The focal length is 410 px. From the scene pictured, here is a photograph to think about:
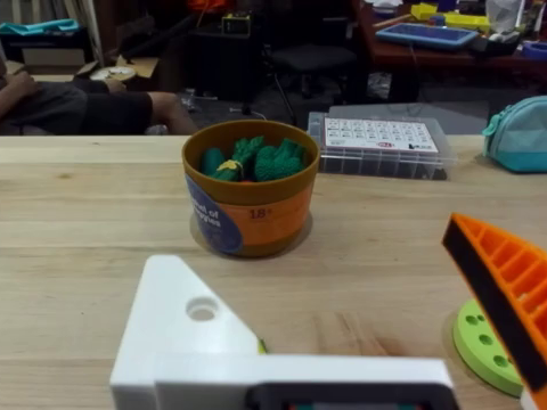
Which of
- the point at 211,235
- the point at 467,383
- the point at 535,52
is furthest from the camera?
the point at 535,52

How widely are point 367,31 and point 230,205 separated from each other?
5.032 feet

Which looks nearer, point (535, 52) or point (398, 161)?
point (398, 161)

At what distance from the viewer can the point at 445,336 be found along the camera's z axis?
14.24 inches

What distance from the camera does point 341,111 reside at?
60.25 inches

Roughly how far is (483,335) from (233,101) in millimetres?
2990

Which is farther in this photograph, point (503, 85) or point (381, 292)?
point (503, 85)

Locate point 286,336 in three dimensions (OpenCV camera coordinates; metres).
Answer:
(0.011, 0.113, 0.355)

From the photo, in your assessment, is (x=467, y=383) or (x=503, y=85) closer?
(x=467, y=383)

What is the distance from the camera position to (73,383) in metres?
0.31

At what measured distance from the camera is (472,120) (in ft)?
5.04

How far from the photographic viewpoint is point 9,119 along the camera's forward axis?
146.2cm

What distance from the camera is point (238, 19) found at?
2881 millimetres

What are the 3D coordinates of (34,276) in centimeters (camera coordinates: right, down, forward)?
(-23.8, 7.1, 40.1)

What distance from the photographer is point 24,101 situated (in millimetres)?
1482

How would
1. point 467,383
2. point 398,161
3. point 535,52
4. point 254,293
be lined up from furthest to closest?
point 535,52 → point 398,161 → point 254,293 → point 467,383

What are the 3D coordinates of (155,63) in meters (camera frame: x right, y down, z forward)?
(-0.861, -1.034, 2.996)

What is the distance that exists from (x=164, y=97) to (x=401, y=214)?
151.6 cm

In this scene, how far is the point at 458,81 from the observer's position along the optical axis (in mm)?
3235

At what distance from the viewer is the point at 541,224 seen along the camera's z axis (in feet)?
1.63

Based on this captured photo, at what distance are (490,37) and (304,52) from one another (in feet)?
4.13

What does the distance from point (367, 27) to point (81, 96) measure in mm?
1185

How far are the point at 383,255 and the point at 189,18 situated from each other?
301.3 cm
